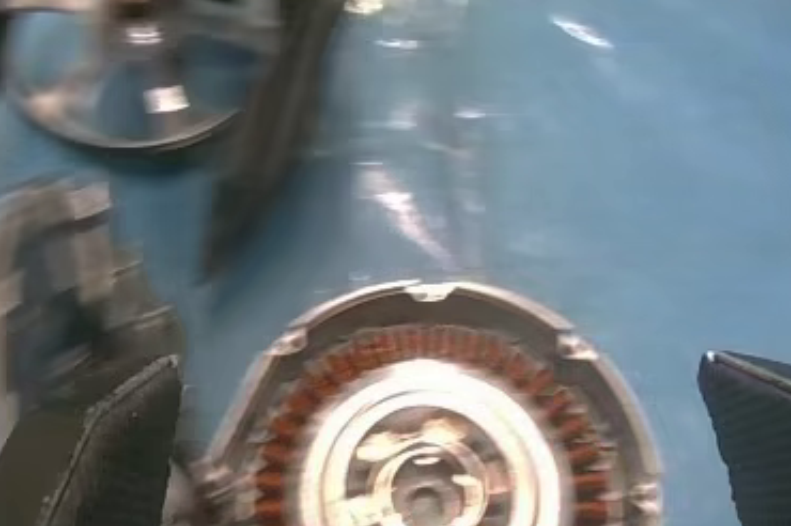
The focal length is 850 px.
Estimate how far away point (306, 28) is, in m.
0.211
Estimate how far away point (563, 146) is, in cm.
26.2
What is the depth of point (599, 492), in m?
0.177
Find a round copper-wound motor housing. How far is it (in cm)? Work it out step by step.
Pixel: (437, 462)
Endpoints: (225, 511), (659, 511)
Size in the image = 659 - 225 = 434 px
Real size ≈ 9.1 cm
Depth = focal length * real size / size in the image = 850 * 9.1 / 434 = 17.8 cm
